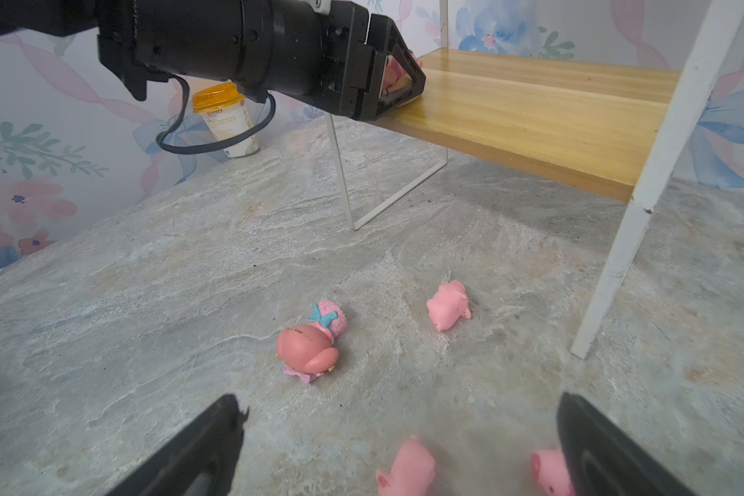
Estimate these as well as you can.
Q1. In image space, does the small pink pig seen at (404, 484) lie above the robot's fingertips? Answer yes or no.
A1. no

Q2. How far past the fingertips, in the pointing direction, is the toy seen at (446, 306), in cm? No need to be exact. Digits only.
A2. 17

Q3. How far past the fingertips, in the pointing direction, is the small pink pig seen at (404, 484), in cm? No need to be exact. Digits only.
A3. 5

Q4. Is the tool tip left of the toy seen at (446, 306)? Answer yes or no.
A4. yes

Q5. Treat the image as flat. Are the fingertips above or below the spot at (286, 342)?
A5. below

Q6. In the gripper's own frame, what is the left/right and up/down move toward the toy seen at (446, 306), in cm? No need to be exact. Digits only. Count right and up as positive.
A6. (4, -10)

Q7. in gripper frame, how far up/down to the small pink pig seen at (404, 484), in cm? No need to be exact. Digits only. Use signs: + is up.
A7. -13

